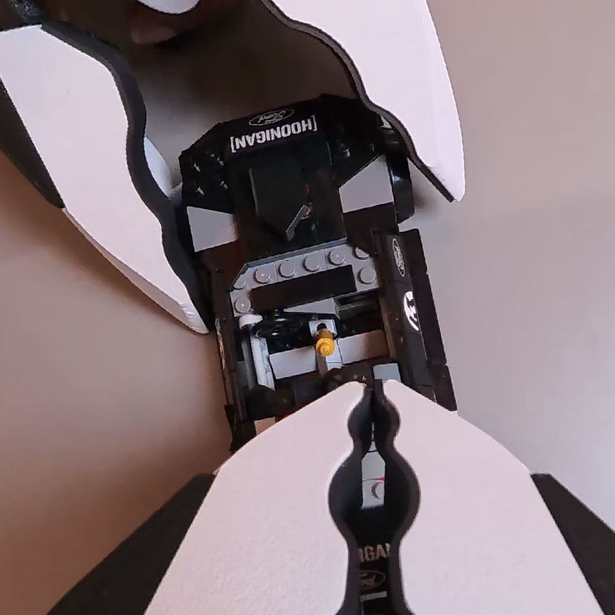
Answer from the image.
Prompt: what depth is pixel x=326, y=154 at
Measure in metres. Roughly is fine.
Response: Roughly 0.18 metres.

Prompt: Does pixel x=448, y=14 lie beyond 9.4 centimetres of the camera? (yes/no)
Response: Yes

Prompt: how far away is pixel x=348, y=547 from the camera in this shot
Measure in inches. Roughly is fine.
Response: That's 3 inches.

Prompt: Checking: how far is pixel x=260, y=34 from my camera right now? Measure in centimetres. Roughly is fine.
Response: That's 23 centimetres.

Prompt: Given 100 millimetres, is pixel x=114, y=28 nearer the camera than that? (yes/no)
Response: No

